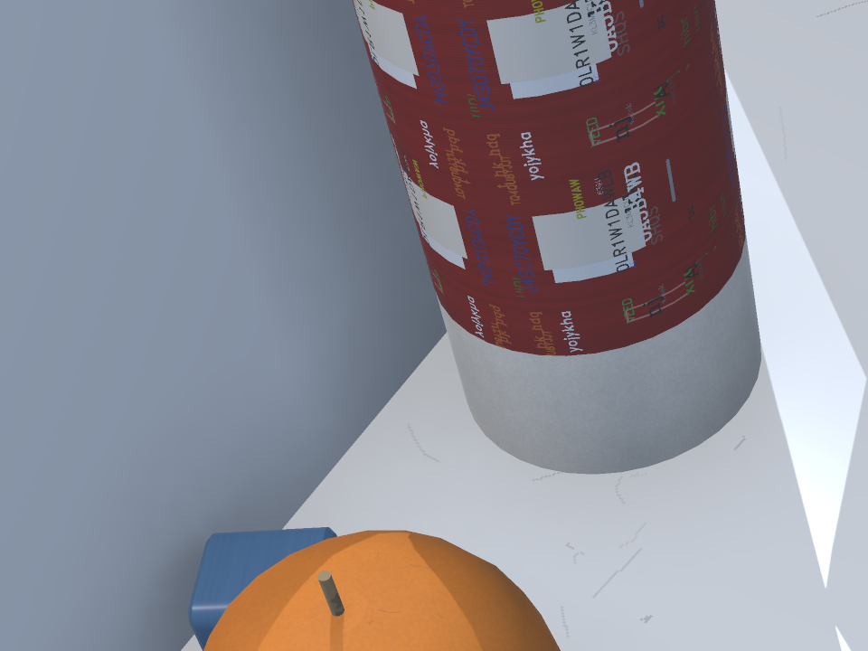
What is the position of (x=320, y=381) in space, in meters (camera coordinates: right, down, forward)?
(-0.028, 0.014, 0.463)

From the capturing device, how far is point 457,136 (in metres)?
0.394

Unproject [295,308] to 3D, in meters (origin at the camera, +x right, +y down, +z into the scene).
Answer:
(-0.033, -0.004, 0.447)

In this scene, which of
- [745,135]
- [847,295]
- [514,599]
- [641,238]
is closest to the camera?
[514,599]

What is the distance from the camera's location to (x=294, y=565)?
36.5 centimetres

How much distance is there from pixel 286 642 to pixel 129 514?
0.263ft

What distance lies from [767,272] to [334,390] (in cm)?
11.9

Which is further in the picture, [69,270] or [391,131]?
[391,131]

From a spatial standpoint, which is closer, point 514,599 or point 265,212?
point 514,599

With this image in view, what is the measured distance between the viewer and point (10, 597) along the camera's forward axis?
15.37 inches

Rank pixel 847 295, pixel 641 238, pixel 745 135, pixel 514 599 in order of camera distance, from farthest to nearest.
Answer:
1. pixel 745 135
2. pixel 847 295
3. pixel 641 238
4. pixel 514 599

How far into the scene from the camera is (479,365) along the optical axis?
449 millimetres

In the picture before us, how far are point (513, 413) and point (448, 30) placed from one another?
0.113 meters

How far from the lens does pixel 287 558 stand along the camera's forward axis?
0.370 meters

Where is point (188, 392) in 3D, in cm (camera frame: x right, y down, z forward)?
(-5.5, 1.5, 42.2)

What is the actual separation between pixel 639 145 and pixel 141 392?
11.9cm

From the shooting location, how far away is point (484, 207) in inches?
15.96

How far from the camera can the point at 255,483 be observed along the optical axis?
45.1 cm

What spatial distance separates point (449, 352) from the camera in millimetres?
499

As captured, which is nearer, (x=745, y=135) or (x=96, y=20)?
(x=96, y=20)

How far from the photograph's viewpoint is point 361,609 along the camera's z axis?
348 millimetres

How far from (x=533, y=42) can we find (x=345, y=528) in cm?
14.3

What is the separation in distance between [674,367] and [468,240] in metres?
0.060
